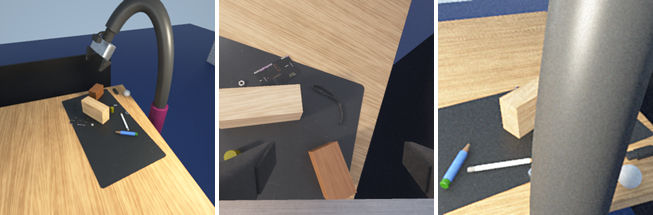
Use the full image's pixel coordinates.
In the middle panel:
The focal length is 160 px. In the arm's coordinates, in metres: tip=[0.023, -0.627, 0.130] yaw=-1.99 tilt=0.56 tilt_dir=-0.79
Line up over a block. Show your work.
Block: pixel (332, 171)
Where the gripper would land: (306, 149)
Gap right in the image ≈ 0.037 m
Gap up in the image ≈ -0.035 m
Image right, in the arm's axes = (cos(yaw), sin(yaw)) = (cos(-1.99), sin(-1.99)) = (-0.407, -0.913)
Image up, in the arm's axes = (-sin(yaw), cos(yaw)) = (0.913, -0.407)
Move = gap right × image right + gap up × image up = 0.037 × (-0.407, -0.913) + (-0.035) × (0.913, -0.407) = (-0.047, -0.020) m
Goal = tip + move = (0.023, -0.627) + (-0.047, -0.020) = (-0.024, -0.647) m
Distance to move = √((-0.047)² + (-0.020)²) = 0.051 m
Lined up before the move (within 0.02 m)? 0.051 ≥ 0.02, so no
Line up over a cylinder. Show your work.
Cylinder: pixel (231, 153)
Where the gripper would land: (306, 149)
Gap right in the image ≈ -0.127 m
Gap up in the image ≈ -0.007 m
Image right, in the arm's axes = (cos(yaw), sin(yaw)) = (cos(-1.99), sin(-1.99)) = (-0.407, -0.913)
Image up, in the arm's axes = (-sin(yaw), cos(yaw)) = (0.913, -0.407)
Move = gap right × image right + gap up × image up = -0.127 × (-0.407, -0.913) + (-0.007) × (0.913, -0.407) = (0.045, 0.119) m
Goal = tip + move = (0.023, -0.627) + (0.045, 0.119) = (0.068, -0.508) m
Distance to move = √(0.045² + 0.119²) = 0.127 m
Lined up before the move (within 0.02 m)? 0.127 ≥ 0.02, so no
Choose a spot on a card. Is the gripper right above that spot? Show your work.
Card: pixel (277, 72)
Where the gripper would land: (306, 149)
Gap right in the image ≈ -0.073 m
Gap up in the image ≈ 0.162 m
Image right, in the arm's axes = (cos(yaw), sin(yaw)) = (cos(-1.99), sin(-1.99)) = (-0.407, -0.913)
Image up, in the arm's axes = (-sin(yaw), cos(yaw)) = (0.913, -0.407)
Move = gap right × image right + gap up × image up = -0.073 × (-0.407, -0.913) + 0.162 × (0.913, -0.407) = (0.178, 0.001) m
Goal = tip + move = (0.023, -0.627) + (0.178, 0.001) = (0.201, -0.626) m
Distance to move = √(0.178² + 0.001²) = 0.178 m
Lined up (within 0.02 m)? 0.178 ≥ 0.02, so no
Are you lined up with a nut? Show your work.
Nut: pixel (241, 81)
Where the gripper would land: (306, 149)
Gap right in the image ≈ -0.141 m
Gap up in the image ≈ 0.131 m
Image right, in the arm's axes = (cos(yaw), sin(yaw)) = (cos(-1.99), sin(-1.99)) = (-0.407, -0.913)
Image up, in the arm's axes = (-sin(yaw), cos(yaw)) = (0.913, -0.407)
Move = gap right × image right + gap up × image up = -0.141 × (-0.407, -0.913) + 0.131 × (0.913, -0.407) = (0.177, 0.075) m
Goal = tip + move = (0.023, -0.627) + (0.177, 0.075) = (0.200, -0.552) m
Distance to move = √(0.177² + 0.075²) = 0.192 m
Lined up (within 0.02 m)? 0.192 ≥ 0.02, so no
